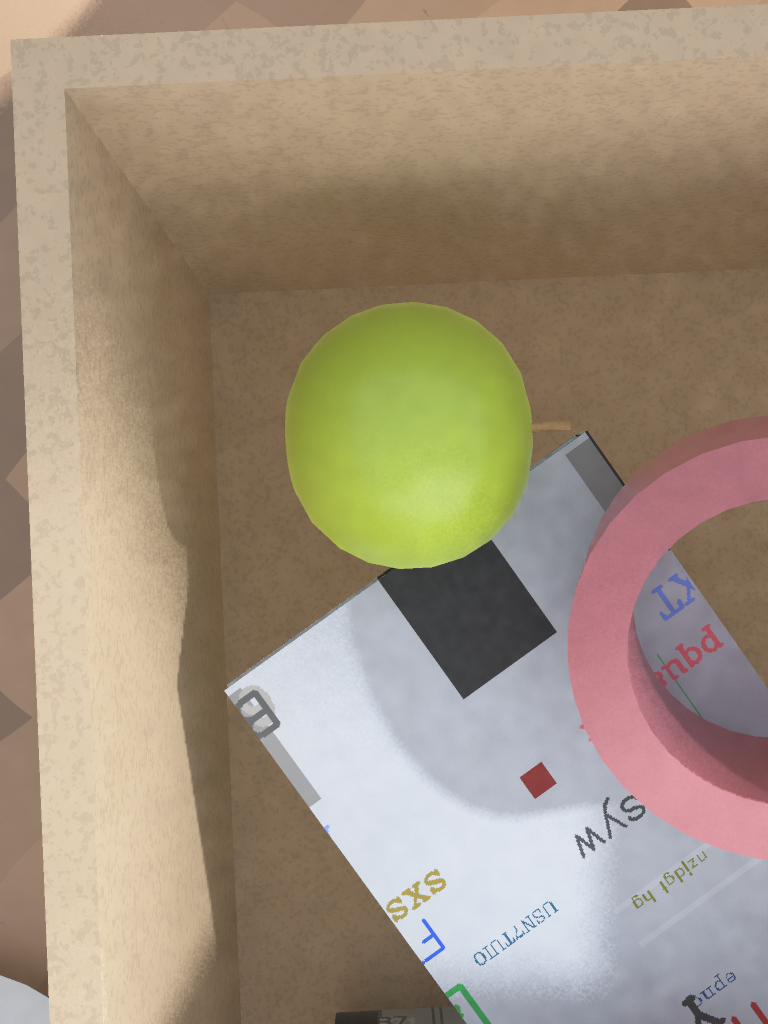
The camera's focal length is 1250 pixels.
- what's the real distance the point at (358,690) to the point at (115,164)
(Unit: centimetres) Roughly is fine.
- approximately 16 centimetres
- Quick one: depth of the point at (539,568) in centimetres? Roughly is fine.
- approximately 36 centimetres
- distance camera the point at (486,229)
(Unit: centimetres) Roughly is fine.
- approximately 40 centimetres
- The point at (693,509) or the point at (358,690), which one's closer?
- the point at (693,509)
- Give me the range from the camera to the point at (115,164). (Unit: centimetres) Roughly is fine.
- approximately 31 centimetres
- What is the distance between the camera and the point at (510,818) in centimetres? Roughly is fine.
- approximately 36 centimetres
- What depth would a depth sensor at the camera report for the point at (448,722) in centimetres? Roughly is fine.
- approximately 36 centimetres
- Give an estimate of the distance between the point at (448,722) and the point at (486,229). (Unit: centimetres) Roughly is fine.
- approximately 16 centimetres
